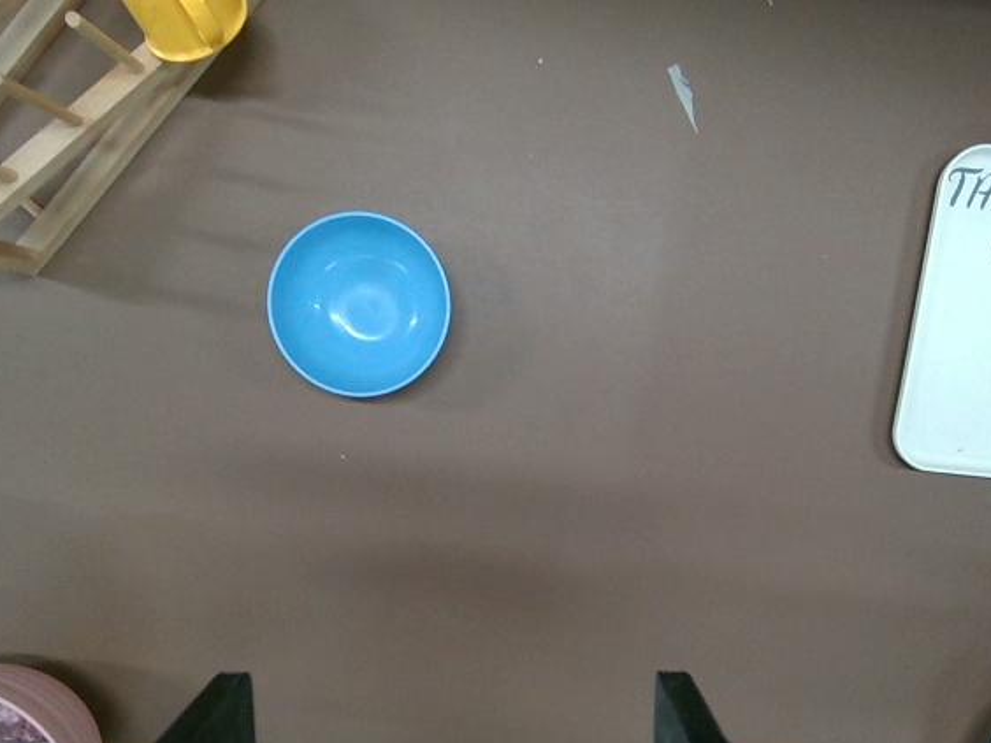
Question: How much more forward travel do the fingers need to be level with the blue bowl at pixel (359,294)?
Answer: 386 mm

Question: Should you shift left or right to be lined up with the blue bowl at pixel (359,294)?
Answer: left

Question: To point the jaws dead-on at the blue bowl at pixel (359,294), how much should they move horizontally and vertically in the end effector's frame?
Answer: 101 mm left, 136 mm up

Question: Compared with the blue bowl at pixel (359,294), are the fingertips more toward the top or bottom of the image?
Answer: bottom

